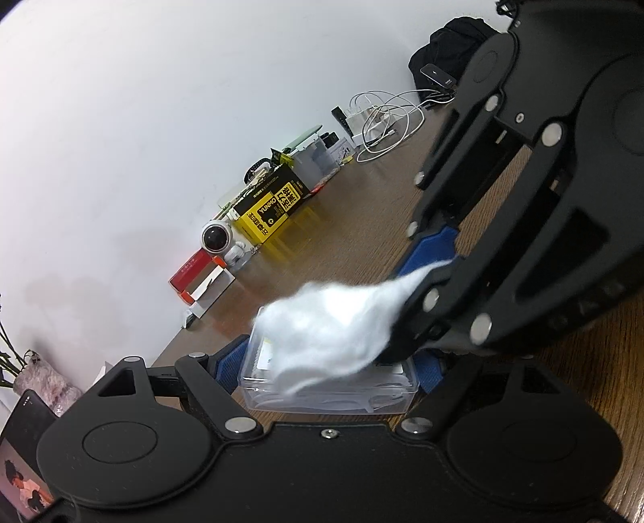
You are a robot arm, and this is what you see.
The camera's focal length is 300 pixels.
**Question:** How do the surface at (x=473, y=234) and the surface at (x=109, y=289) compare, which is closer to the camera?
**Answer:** the surface at (x=473, y=234)

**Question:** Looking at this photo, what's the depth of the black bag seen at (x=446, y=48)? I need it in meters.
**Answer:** about 0.986 meters

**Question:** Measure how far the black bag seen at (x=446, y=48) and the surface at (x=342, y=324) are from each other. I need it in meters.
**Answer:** about 1.401 meters

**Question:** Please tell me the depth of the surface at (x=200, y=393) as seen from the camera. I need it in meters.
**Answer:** about 0.073 meters

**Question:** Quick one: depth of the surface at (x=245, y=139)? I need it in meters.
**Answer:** about 0.764 meters

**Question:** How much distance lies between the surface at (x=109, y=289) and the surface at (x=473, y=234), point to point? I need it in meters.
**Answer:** about 0.731 meters

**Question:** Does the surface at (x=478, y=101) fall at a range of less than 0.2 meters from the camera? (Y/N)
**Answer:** Y

